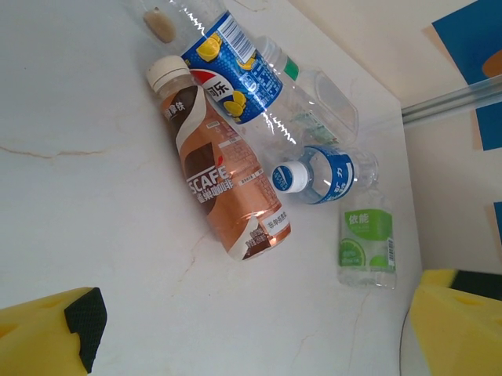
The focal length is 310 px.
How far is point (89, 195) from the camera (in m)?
0.201
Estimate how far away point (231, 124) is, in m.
0.297
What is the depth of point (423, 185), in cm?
71.4
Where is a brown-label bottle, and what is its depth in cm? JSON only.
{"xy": [227, 180], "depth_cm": 22.2}
